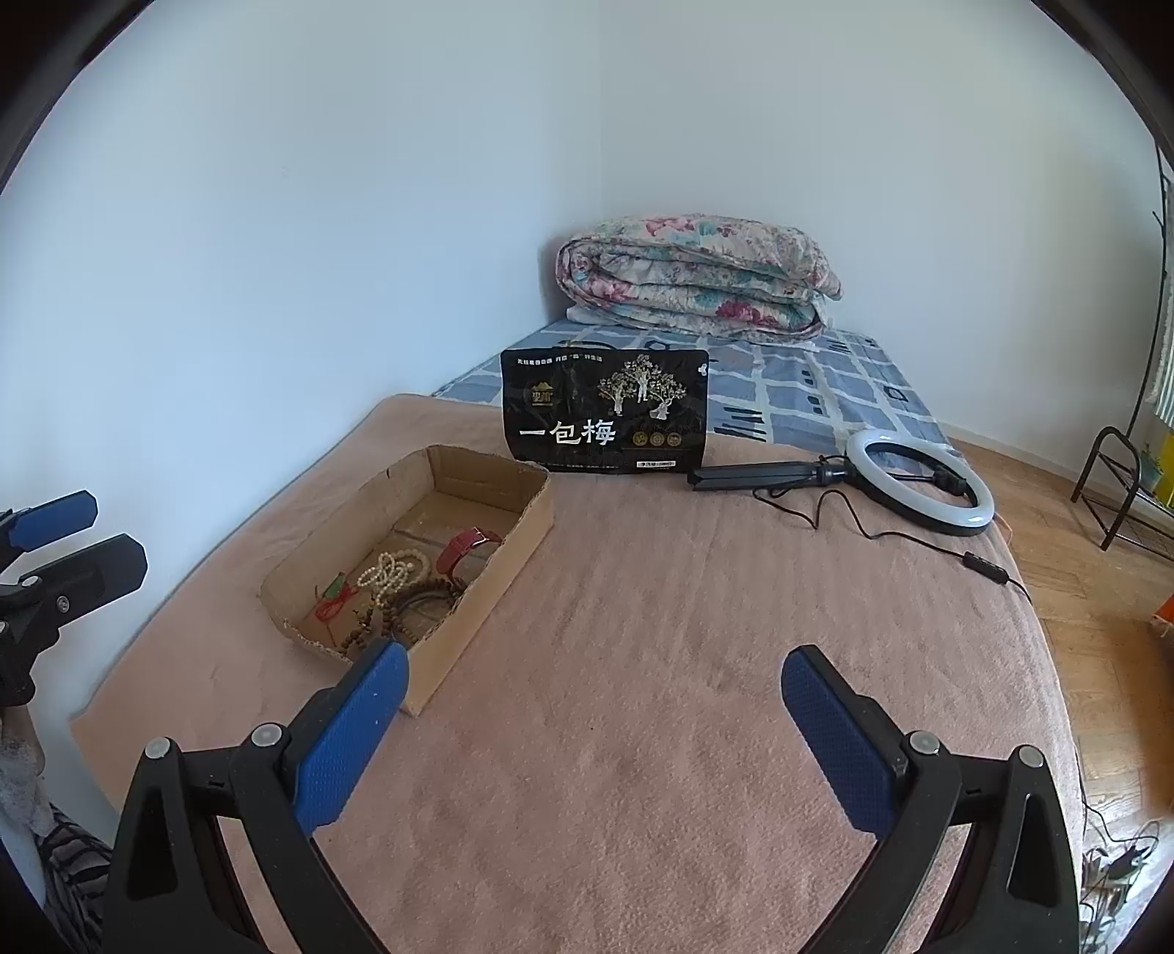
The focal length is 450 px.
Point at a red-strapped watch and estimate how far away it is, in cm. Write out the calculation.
Pixel: (467, 541)
Edge pixels: (439, 574), (486, 530)
Apparent size = √((486 - 439)² + (574 - 530)²) = 64 px
Physical size ≈ 5.4 cm
Depth = focal length × physical size / apparent size = 450 × 5.4 / 64 = 38.0 cm
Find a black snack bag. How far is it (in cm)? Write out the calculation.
Pixel: (577, 405)
Edge pixels: (502, 405), (706, 412)
Apparent size = √((706 - 502)² + (412 - 405)²) = 204 px
Physical size ≈ 23.5 cm
Depth = focal length × physical size / apparent size = 450 × 23.5 / 204 = 51.8 cm
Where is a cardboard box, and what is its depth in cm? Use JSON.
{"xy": [442, 492], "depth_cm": 50.6}
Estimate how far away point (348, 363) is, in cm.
60.8
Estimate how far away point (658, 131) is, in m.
1.15
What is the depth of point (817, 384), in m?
0.85
